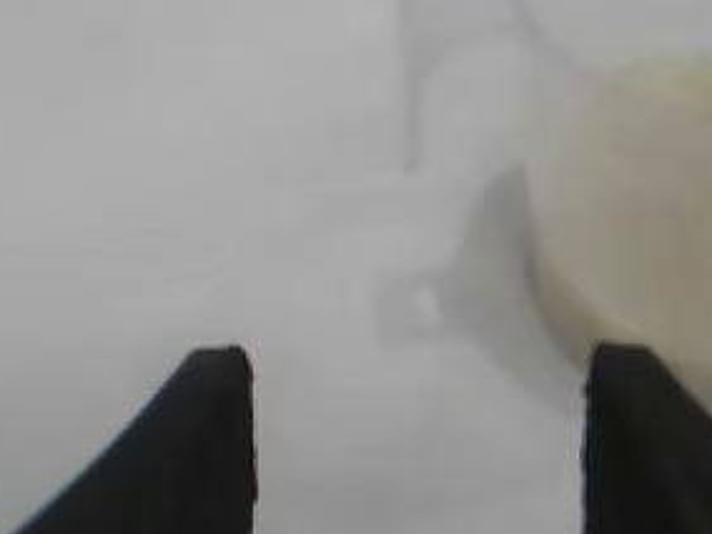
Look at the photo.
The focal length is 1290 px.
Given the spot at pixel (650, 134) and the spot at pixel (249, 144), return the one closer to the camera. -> The spot at pixel (650, 134)
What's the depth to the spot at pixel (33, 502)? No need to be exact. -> ~23 cm
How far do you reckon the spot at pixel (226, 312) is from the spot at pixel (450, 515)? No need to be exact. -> ~6 cm
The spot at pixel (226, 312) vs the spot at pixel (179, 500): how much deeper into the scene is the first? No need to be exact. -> ~15 cm
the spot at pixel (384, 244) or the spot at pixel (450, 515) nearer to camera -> The spot at pixel (450, 515)
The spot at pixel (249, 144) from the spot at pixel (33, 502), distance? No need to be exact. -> ~9 cm
